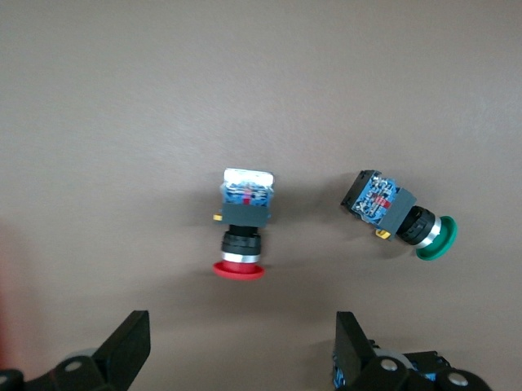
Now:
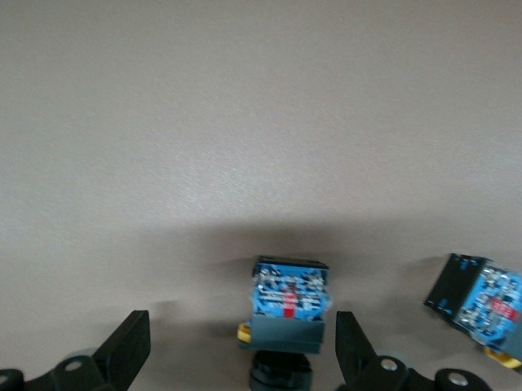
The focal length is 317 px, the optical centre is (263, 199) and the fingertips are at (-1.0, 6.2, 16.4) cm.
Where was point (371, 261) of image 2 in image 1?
[306, 174]
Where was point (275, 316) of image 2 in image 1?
[237, 203]
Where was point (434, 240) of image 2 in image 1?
[350, 161]
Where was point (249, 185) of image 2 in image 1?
[222, 120]
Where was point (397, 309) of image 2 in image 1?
[323, 208]
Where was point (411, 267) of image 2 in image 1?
[333, 180]
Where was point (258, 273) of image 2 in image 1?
[226, 176]
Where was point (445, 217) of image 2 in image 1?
[359, 145]
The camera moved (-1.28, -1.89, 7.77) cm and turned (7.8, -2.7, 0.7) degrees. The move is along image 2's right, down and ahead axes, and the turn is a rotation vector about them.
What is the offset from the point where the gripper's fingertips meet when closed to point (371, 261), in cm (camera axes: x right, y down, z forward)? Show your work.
Match in image 1: (306, 174)
Lens distortion: small
Corrected for the turn = (306, 174) rotated by (-7.8, 2.7, -0.7) degrees = (321, 217)
Disparity in x = 321 - 371 = -50 px
Pixels from centre = 321 - 263 = 58 px
Depth = (focal length * move right - pixels from centre * move ahead) / disparity = (317 * (-1.28) - 58 * 7.77) / (-50) = (-405.76 - 450.66) / (-50) = -856.42 / (-50) = 17.1 cm
Right of the camera = (x - centre x) * depth / focal length = (371 - 263) * 17.1 / 317 = 5.8 cm
Down from the camera = (y - centre y) * depth / focal length = (261 - 199) * 17.1 / 317 = 3.3 cm
From the fingertips = (right, down, depth) - fingertips = (5.8, 3.3, 17.1) - (-1.0, 6.2, 16.4) = (6.8, -2.9, 0.7) cm
Would closing now pinch that exact spot? no
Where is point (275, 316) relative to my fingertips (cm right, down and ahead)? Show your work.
Match in image 1: (237, 203)
Lens distortion: small
Corrected for the turn = (237, 203) rotated by (-7.8, 2.7, -0.7) degrees = (252, 247)
Disparity in y = 247 - 316 = -69 px
Pixels from centre = 247 - 199 = 48 px
Depth = (focal length * move down - pixels from centre * move ahead) / disparity = (317 * (-1.89) - 48 * 7.77) / (-69) = (-599.13 - 372.96) / (-69) = -972.09 / (-69) = 14.1 cm
Right of the camera = (x - centre x) * depth / focal length = (275 - 263) * 14.1 / 317 = 0.5 cm
Down from the camera = (y - centre y) * depth / focal length = (316 - 199) * 14.1 / 317 = 5.2 cm
From the fingertips = (right, down, depth) - fingertips = (0.5, 5.2, 14.1) - (-1.0, 6.2, 16.4) = (1.5, -1.0, -2.3) cm
Would closing now pinch that exact spot? maybe
